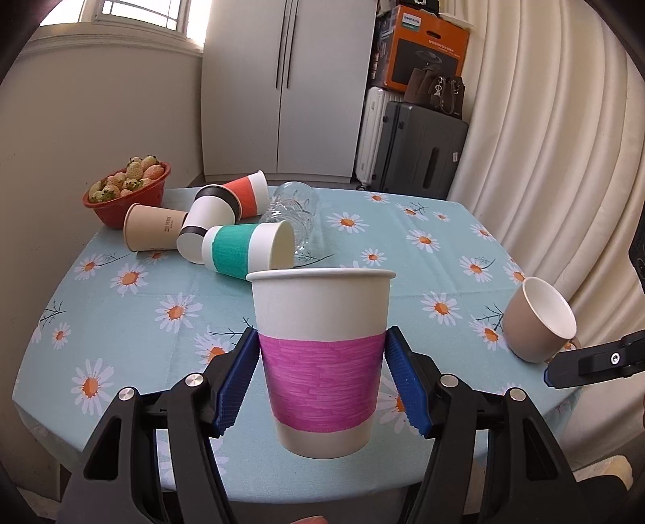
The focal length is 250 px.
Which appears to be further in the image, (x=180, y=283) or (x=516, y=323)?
(x=180, y=283)

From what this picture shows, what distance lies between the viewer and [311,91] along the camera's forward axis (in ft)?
3.954

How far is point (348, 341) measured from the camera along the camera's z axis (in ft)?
0.313

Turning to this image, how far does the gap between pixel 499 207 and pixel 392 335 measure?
1.095m

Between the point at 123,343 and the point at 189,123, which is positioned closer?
the point at 123,343

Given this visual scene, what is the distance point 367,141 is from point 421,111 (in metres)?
0.500

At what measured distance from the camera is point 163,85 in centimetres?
72.8

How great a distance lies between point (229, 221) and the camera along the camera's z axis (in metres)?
0.307

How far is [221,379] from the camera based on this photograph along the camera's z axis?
0.257 feet

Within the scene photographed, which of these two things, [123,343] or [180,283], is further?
[180,283]

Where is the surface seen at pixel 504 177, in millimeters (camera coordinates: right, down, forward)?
(771, -393, 805)

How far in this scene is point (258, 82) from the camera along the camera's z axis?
1.120m

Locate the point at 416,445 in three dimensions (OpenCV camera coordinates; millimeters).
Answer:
(76, 145, 159)

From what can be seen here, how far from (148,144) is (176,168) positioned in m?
0.331

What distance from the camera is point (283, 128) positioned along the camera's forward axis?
4.412 ft

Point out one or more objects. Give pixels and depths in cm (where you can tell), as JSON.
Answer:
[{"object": "clear glass", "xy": [294, 214]}, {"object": "tan paper cup", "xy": [155, 227], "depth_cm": 26.8}, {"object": "green-banded cup", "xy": [250, 252], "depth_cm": 23.6}, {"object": "light blue daisy cloth", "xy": [152, 294], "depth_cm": 24.5}, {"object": "red-banded cup", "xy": [247, 193], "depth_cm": 34.1}, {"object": "black-banded white cup", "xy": [209, 226], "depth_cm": 27.0}]

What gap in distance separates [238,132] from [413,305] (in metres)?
1.516

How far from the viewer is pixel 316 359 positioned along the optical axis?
0.309ft
